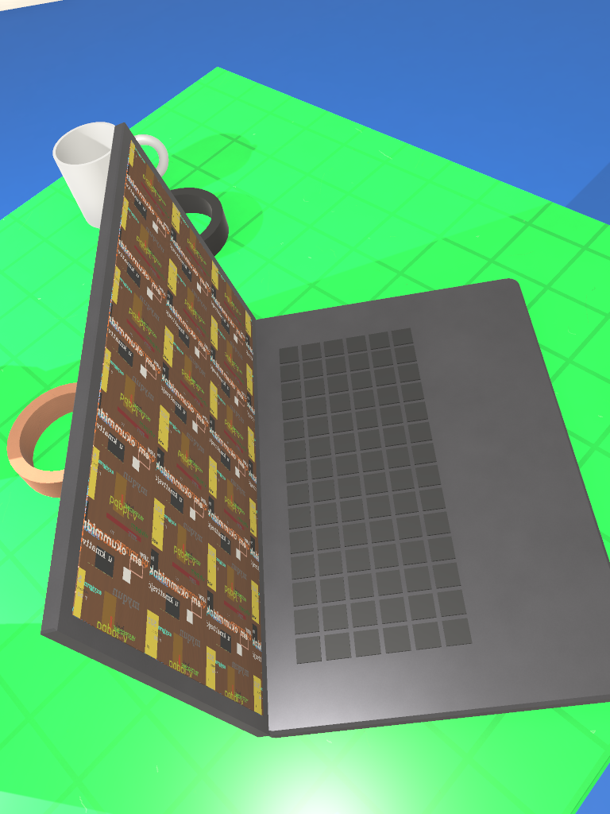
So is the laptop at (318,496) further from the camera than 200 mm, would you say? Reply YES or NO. YES
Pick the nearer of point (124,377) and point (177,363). point (124,377)
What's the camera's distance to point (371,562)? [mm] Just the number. 509
